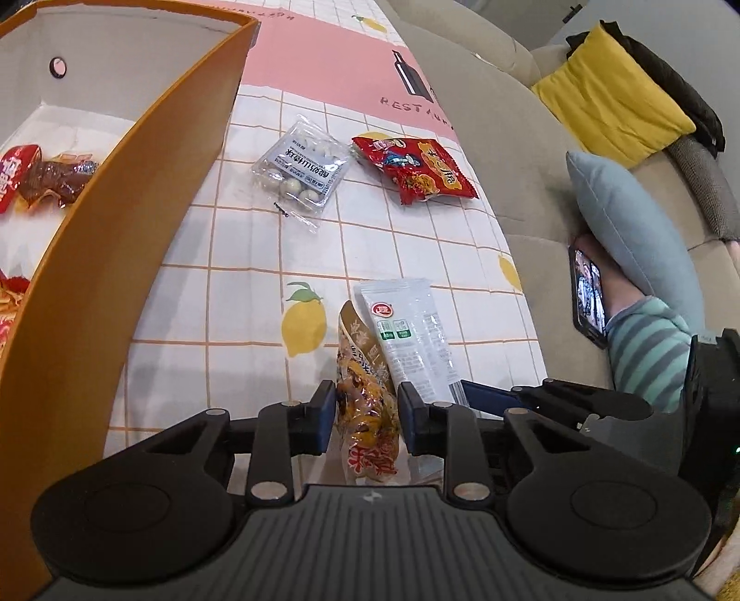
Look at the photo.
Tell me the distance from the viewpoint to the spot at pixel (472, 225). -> 34.0 centimeters.
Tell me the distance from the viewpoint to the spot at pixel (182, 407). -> 16.3 centimeters.
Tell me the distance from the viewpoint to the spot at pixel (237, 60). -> 15.8 centimeters.
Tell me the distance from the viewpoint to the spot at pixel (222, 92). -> 16.4 centimeters.
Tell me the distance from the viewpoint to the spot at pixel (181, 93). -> 10.8 centimeters.
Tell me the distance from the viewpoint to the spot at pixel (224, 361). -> 18.5 centimeters.
